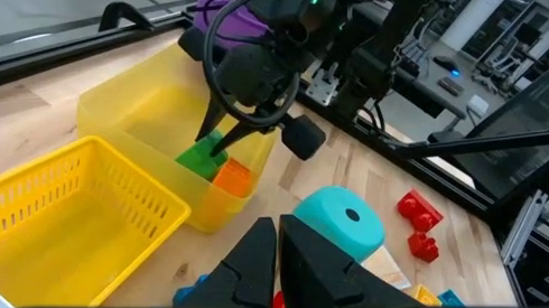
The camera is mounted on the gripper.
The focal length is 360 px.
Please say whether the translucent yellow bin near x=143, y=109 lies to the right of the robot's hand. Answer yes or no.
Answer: No
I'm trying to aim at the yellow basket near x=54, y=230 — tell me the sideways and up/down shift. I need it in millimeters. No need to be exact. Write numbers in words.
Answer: Left one hundred sixty-nine millimetres; down ninety-eight millimetres
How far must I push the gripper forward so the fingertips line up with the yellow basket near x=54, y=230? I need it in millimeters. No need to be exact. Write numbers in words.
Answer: One hundred seventy millimetres
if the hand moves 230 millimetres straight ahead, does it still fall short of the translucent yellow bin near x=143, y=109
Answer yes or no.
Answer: Yes
